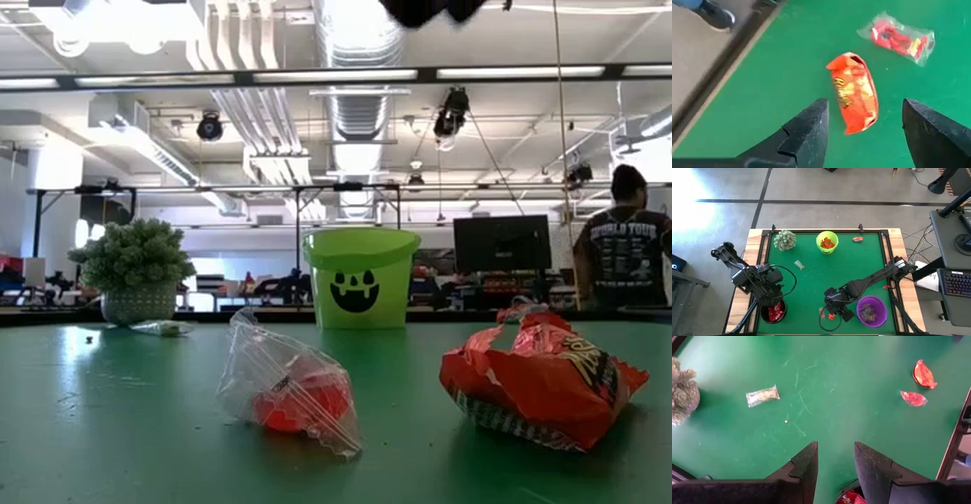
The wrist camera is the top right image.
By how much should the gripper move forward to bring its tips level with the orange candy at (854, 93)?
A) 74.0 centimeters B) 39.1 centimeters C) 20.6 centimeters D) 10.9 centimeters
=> D) 10.9 centimeters
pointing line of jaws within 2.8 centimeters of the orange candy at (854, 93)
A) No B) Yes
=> A) No
